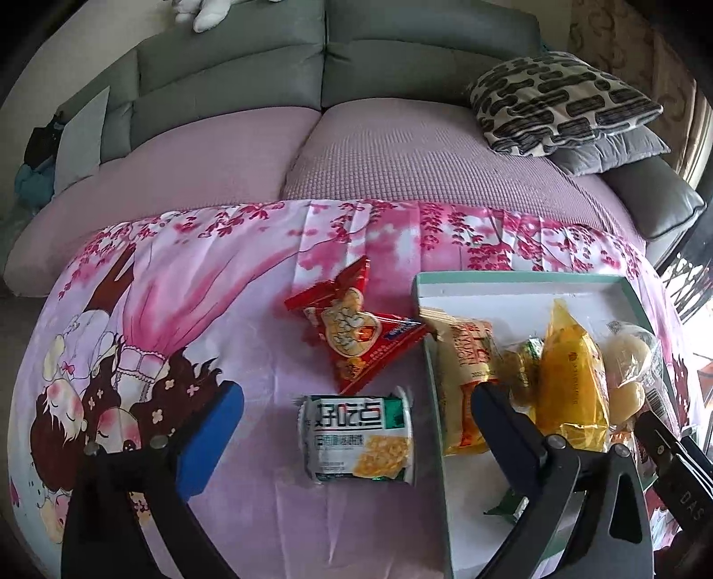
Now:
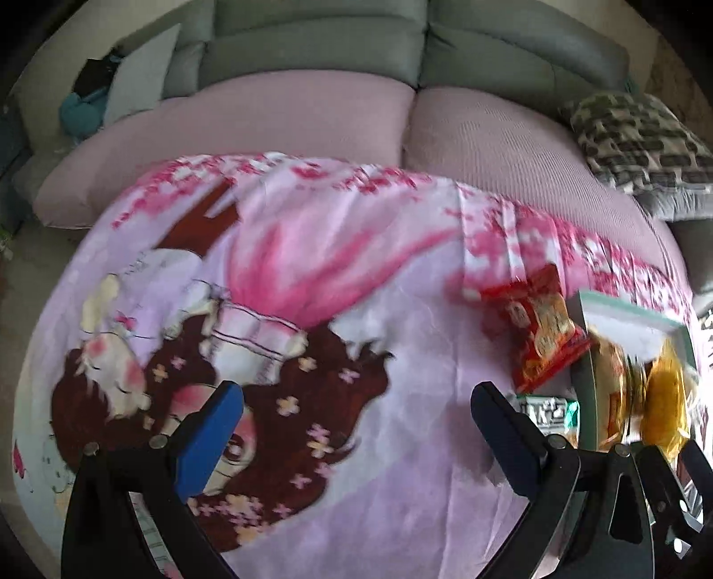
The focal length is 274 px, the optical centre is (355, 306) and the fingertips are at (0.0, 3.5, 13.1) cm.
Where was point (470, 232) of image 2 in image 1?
[308, 246]
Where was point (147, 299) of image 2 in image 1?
[80, 350]
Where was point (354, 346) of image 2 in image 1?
[197, 366]
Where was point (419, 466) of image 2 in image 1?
[245, 464]
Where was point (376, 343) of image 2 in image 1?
[212, 362]
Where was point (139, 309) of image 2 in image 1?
[75, 358]
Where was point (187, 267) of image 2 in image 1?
[101, 323]
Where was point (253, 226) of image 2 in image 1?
[140, 283]
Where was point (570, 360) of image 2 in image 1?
[399, 354]
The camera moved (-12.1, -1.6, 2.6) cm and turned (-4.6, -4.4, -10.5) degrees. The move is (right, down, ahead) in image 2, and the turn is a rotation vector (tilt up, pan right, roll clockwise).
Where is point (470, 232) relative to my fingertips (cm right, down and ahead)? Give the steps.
In image 1: (308, 246)
Lens distortion: too large to triangulate
Depth ≈ 23.5 cm
Right of the camera ≈ 10.8 cm
Down from the camera ≈ -7.0 cm
From the fingertips = (right, down, depth) - fingertips = (10.8, -7.0, 23.5) - (0.0, 3.5, 13.1) = (10.8, -10.5, 10.4) cm
Between the fingers? no
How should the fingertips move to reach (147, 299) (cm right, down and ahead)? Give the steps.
In image 1: (80, 350)
Lens distortion: too large to triangulate
Depth ≈ 18.5 cm
Right of the camera ≈ -17.8 cm
Down from the camera ≈ -0.6 cm
From the fingertips = (right, down, depth) - fingertips = (-17.8, -0.6, 18.5) - (0.0, 3.5, 13.1) = (-17.8, -4.1, 5.4) cm
Between the fingers? no
